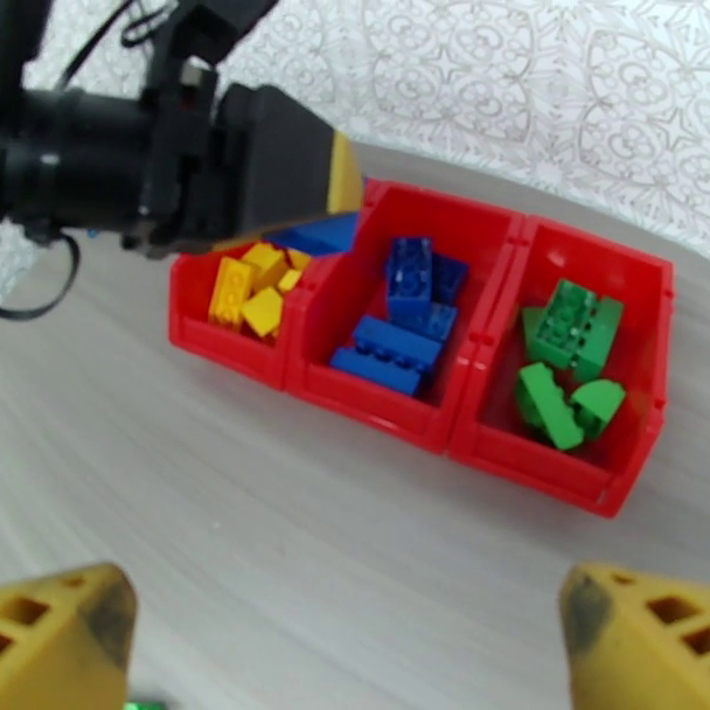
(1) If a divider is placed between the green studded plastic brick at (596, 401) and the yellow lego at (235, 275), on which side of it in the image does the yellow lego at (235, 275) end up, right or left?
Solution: Left
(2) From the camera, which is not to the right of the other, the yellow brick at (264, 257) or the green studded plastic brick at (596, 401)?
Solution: The yellow brick
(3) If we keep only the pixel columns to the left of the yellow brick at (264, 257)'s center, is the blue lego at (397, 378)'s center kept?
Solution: No
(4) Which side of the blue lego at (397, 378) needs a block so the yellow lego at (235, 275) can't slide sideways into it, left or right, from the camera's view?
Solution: Left
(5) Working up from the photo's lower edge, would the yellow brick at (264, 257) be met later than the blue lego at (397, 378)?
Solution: Yes
